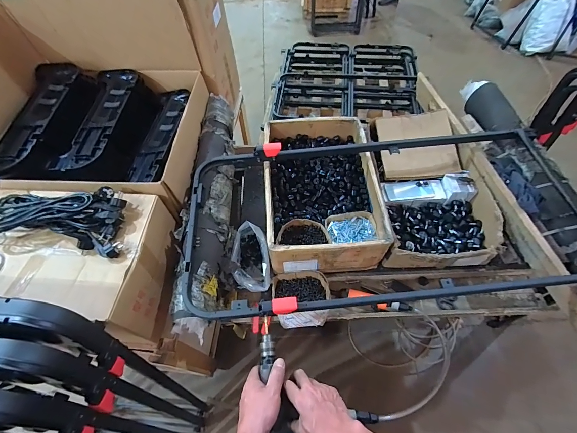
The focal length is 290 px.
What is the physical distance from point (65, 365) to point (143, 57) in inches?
39.36

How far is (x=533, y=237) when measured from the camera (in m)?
0.807

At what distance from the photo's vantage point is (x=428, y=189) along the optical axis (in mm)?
1021

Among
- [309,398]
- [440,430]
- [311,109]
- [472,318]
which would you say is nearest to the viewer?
[309,398]

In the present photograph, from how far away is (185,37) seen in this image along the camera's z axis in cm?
97.6

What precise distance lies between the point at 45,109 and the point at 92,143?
0.213m

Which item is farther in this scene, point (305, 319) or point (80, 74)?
point (80, 74)

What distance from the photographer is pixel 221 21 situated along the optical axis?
3.797ft

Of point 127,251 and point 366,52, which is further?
point 366,52

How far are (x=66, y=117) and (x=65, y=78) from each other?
0.192 metres

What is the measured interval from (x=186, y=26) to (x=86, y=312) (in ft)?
2.957

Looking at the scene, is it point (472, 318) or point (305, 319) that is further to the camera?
point (472, 318)

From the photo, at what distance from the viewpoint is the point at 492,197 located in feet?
3.047

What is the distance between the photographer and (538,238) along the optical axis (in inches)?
31.29

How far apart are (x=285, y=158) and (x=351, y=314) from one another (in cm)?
60.1

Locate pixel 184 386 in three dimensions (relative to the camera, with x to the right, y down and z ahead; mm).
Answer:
(-478, 778, 1313)

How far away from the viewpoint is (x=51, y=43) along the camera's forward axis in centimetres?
99.4

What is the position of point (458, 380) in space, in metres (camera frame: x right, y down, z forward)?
(0.806, 0.778, 1.357)

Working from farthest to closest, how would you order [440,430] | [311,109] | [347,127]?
[311,109], [440,430], [347,127]

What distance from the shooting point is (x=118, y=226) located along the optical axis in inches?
29.22

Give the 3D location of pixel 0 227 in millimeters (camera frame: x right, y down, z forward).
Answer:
(-717, 27, 714)

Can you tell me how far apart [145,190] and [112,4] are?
616mm

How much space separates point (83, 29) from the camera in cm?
95.7
